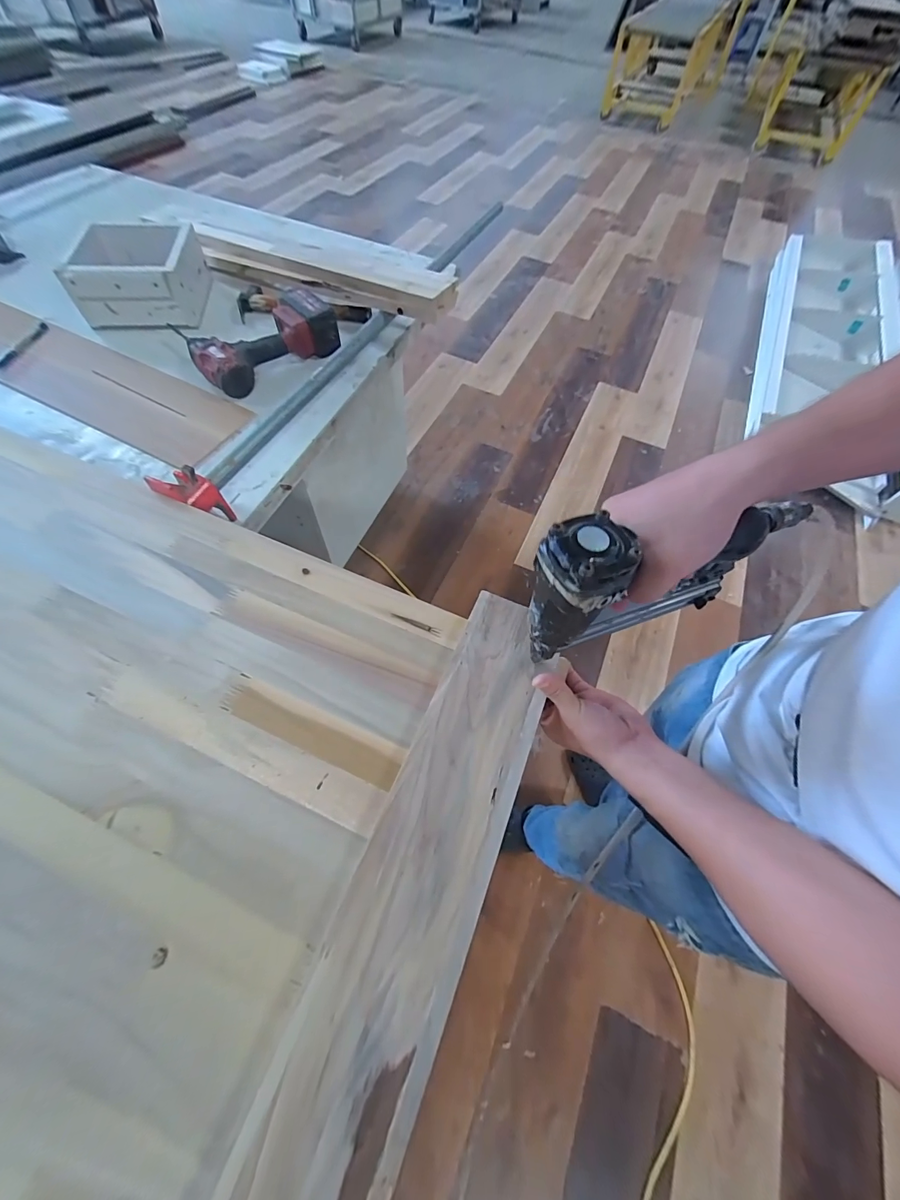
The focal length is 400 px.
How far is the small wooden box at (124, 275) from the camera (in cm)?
77.2
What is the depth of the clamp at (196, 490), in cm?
53.2
